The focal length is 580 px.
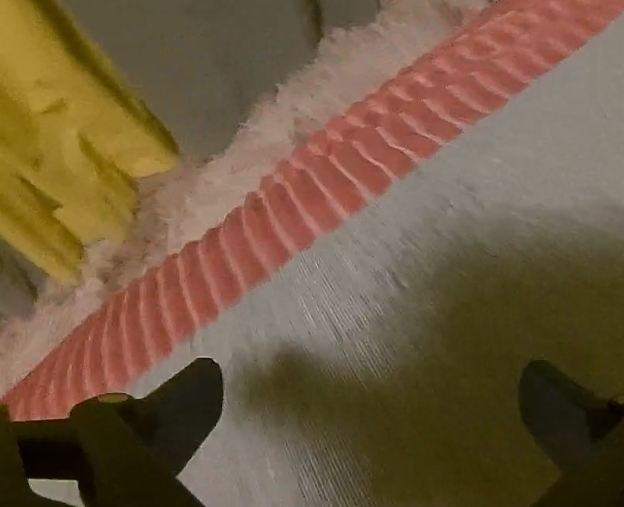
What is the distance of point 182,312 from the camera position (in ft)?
0.771

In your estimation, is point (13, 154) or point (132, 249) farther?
point (132, 249)

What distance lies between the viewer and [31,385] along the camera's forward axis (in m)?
0.268

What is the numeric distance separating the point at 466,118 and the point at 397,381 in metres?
0.110

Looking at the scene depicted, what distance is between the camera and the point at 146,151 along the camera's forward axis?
0.918m

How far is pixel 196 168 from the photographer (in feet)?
3.173

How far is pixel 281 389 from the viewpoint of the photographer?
0.189m

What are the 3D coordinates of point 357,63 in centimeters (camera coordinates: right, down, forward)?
(7.2, -31.4, 92.9)

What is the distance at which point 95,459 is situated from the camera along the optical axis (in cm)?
7.6

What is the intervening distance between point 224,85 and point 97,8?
245mm

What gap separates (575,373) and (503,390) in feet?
0.071

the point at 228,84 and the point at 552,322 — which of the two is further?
the point at 228,84

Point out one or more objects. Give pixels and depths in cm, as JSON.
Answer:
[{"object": "fluffy rug", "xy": [282, 110], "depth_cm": 94.6}]

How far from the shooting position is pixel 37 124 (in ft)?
2.611

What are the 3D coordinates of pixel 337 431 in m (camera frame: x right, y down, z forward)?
(0.007, 0.055, 0.174)

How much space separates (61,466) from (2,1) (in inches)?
28.47

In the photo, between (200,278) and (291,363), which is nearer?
(291,363)

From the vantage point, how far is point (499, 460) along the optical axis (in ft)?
0.492
